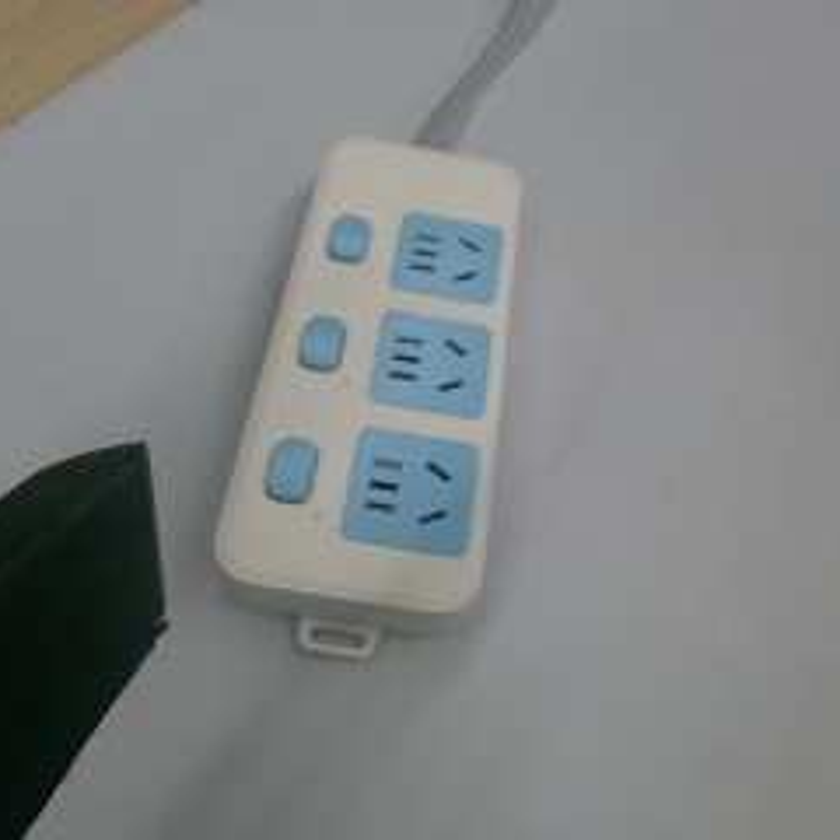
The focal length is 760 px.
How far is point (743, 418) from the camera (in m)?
0.270
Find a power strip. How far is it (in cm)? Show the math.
Location: (355, 526)
Endpoints: (261, 382), (495, 421)
Apparent span = sqrt((495 - 261)^2 + (421 - 382)^2) = 237 px
Real span: about 6.8 cm
Depth = focal length * real span / apparent span = 760 * 6.8 / 237 = 21.8 cm
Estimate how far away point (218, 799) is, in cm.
19.3
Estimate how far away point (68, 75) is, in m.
0.332
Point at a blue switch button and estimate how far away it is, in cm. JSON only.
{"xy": [292, 456], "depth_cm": 20.7}
